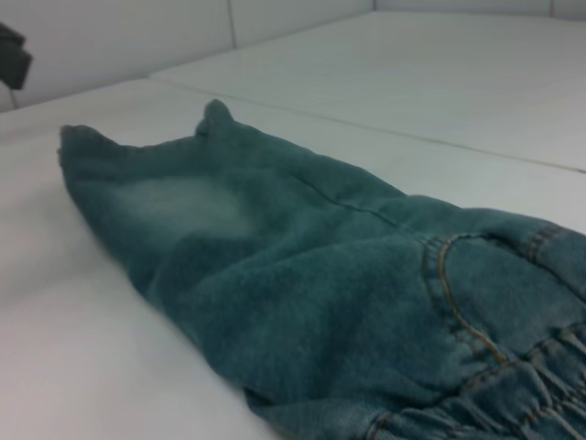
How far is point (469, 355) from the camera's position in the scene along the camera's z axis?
0.230m

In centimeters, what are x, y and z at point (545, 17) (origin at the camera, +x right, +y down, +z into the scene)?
(41.7, -34.4, 94.8)

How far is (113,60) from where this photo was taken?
86.1 cm

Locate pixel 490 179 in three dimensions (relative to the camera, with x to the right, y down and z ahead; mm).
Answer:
(144, -32, 419)

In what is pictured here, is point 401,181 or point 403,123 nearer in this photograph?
point 401,181

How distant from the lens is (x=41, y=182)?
1.747 ft

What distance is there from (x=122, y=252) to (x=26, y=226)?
5.10 inches

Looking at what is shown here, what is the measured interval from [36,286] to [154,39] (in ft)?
2.061

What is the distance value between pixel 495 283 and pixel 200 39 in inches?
31.90

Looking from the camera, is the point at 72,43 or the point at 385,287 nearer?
the point at 385,287

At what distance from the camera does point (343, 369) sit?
0.783ft

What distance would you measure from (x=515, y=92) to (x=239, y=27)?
1.806 feet

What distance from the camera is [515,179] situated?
0.414 metres

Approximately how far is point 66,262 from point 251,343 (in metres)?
0.190

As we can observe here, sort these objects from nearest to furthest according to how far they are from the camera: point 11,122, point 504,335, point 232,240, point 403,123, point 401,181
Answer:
1. point 504,335
2. point 232,240
3. point 401,181
4. point 403,123
5. point 11,122

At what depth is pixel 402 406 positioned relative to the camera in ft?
0.730

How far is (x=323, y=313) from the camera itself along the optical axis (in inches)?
9.95

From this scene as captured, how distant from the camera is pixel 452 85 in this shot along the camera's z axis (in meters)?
0.655

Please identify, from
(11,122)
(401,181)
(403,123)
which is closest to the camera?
(401,181)

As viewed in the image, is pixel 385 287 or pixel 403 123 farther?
pixel 403 123

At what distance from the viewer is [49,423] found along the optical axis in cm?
25.2

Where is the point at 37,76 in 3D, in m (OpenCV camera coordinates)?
(-0.372, -0.207, 0.800)

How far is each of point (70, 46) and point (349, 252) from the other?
0.700 metres
